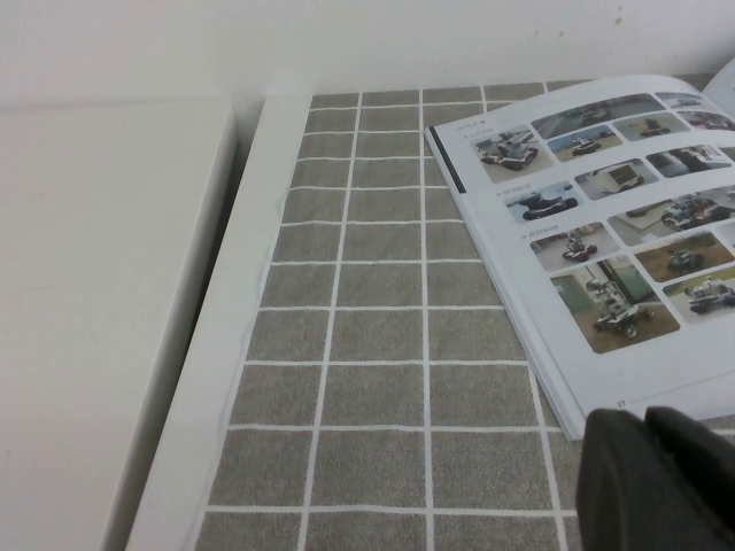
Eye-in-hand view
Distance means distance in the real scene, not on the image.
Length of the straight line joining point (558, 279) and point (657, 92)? Roughly 8.3 inches.
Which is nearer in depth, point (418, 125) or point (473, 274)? Point (473, 274).
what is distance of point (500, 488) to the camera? Roughly 10.9 inches.
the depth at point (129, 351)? Roughly 14.0 inches.
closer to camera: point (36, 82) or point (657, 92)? Point (657, 92).
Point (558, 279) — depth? Roughly 14.4 inches.
